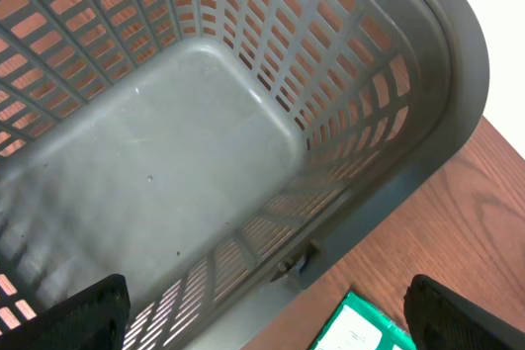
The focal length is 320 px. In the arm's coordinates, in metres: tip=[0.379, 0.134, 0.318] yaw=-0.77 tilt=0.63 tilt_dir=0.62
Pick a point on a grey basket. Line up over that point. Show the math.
Grey basket: pixel (166, 179)
Spot straight below the gripper: (232, 245)
Offset right in the picture ≈ -0.084 m
Offset up in the picture ≈ 0.081 m
Picture right, in the arm's axes = (cos(yaw), sin(yaw)) = (cos(-0.77), sin(-0.77)) = (0.718, -0.696)
Picture up, in the arm's axes = (-sin(yaw), cos(yaw)) = (0.696, 0.718)
Move = offset right · picture right + offset up · picture up = -0.084 · (0.718, -0.696) + 0.081 · (0.696, 0.718) = (-0.004, 0.117) m
New position = tip + move = (0.379, 0.134) + (-0.004, 0.117) = (0.375, 0.251) m
Distance to move = √((-0.004)² + 0.117²) = 0.117 m
Lined up before the move (within 0.02 m)? 0.117 ≥ 0.02, so no
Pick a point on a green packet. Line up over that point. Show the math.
Green packet: pixel (359, 332)
Spot straight below the gripper: (232, 245)
Offset right in the picture ≈ 0.164 m
Offset up in the picture ≈ -0.109 m
Picture right, in the arm's axes = (cos(yaw), sin(yaw)) = (cos(-0.77), sin(-0.77)) = (0.718, -0.696)
Picture up, in the arm's axes = (-sin(yaw), cos(yaw)) = (0.696, 0.718)
Move = offset right · picture right + offset up · picture up = 0.164 · (0.718, -0.696) + (-0.109) · (0.696, 0.718) = (0.042, -0.192) m
New position = tip + move = (0.379, 0.134) + (0.042, -0.192) = (0.421, -0.058) m
Distance to move = √(0.042² + (-0.192)²) = 0.197 m
Lined up before the move (within 0.02 m)? 0.197 ≥ 0.02, so no
